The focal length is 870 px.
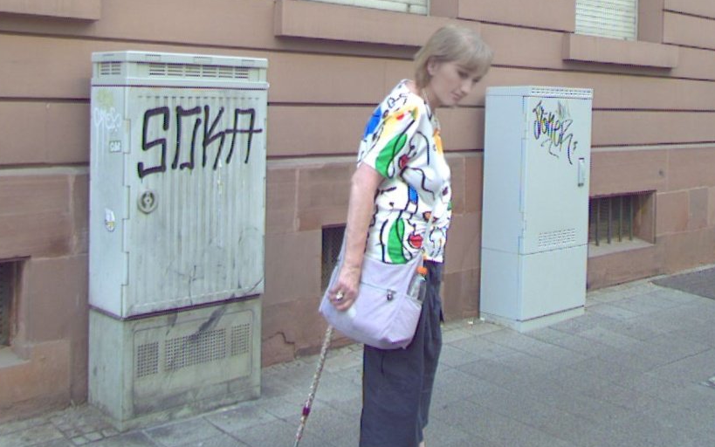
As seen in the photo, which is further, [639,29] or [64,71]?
[639,29]

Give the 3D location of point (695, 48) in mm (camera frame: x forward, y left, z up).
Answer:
(7683, -2917, 1478)

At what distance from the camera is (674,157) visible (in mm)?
7489

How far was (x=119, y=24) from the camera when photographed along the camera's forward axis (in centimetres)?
378

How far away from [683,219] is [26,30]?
234 inches

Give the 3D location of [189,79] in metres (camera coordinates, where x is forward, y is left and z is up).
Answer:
(3.64, 0.73, 0.60)

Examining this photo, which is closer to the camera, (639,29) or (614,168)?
(614,168)

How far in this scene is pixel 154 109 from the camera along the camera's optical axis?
3581mm

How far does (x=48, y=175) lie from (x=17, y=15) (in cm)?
66

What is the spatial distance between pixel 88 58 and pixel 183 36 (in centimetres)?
52

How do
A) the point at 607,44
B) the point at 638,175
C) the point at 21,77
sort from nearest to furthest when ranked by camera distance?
the point at 21,77
the point at 607,44
the point at 638,175

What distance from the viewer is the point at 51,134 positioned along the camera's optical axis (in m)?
3.63

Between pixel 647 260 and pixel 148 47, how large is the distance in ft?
16.6

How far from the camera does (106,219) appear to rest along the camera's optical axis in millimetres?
3655

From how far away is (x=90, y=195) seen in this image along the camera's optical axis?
12.2ft

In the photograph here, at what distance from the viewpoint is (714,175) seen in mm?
8072

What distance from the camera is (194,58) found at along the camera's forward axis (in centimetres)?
364

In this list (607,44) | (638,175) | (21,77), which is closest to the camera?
(21,77)

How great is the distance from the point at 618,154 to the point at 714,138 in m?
1.73

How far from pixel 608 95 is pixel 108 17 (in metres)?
4.30

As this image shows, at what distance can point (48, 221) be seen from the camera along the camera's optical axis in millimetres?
3627

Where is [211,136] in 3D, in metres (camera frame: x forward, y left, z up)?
(3.75, 0.64, 0.37)

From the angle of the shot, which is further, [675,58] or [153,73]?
[675,58]
